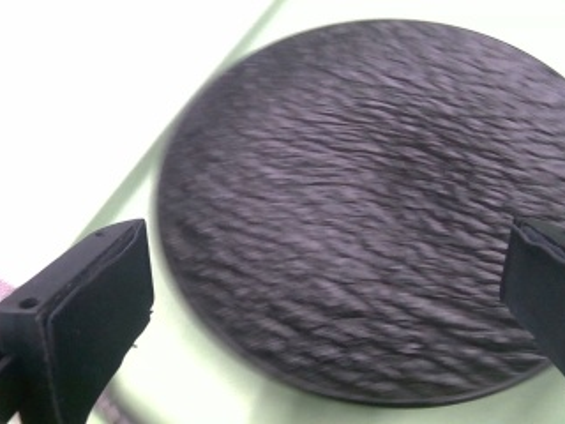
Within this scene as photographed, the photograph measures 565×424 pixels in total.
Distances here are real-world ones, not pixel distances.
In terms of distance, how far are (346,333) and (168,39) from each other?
26.2 centimetres

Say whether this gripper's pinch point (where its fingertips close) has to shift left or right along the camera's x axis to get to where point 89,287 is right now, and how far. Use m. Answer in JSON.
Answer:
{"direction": "left", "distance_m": 0.045}

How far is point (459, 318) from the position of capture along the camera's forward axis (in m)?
0.16

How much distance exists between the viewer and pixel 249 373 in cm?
15.8

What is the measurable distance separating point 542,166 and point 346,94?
110mm

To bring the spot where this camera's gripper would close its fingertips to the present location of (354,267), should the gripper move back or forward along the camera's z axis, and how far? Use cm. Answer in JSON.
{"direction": "forward", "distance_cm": 6.3}

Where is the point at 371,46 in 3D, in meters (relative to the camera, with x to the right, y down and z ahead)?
(0.055, -0.101, 0.234)

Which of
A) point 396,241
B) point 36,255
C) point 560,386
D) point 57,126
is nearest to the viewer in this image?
point 560,386

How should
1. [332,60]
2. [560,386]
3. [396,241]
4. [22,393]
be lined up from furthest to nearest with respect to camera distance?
[332,60] → [396,241] → [560,386] → [22,393]

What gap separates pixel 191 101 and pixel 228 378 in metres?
0.16

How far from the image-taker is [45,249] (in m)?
0.21

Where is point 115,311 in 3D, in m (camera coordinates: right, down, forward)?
(-0.033, 0.020, 0.075)

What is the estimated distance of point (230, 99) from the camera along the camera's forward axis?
0.23 metres

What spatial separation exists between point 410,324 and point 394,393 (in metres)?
0.03

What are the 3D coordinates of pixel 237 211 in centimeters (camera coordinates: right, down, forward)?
(-2.3, 0.0, 19.8)

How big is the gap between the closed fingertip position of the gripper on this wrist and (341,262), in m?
0.07

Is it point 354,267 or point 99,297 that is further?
point 354,267

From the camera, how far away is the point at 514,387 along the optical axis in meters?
0.14

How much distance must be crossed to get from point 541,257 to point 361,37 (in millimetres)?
198

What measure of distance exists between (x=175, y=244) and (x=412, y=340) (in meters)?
0.12

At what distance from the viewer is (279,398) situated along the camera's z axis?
15.2 centimetres

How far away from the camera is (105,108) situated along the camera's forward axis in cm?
26.7

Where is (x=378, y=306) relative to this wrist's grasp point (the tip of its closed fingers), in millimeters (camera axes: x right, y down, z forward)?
(31, 33, 52)

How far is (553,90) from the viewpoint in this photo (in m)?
0.21

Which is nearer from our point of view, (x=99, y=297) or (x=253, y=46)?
(x=99, y=297)

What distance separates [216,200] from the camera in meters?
0.20

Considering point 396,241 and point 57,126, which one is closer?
point 396,241
